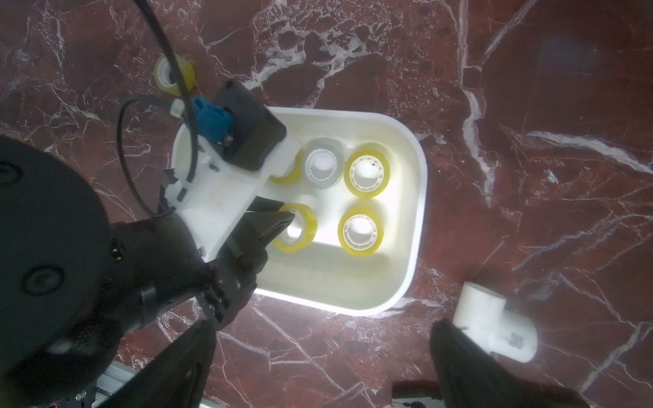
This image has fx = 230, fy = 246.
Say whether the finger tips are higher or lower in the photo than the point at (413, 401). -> higher
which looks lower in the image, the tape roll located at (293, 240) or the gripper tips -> the gripper tips
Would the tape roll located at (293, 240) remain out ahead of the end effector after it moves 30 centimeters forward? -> no
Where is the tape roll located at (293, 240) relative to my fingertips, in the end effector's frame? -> left: 3.1 centimeters; down: 6.1 centimeters; forward: 14.5 centimeters
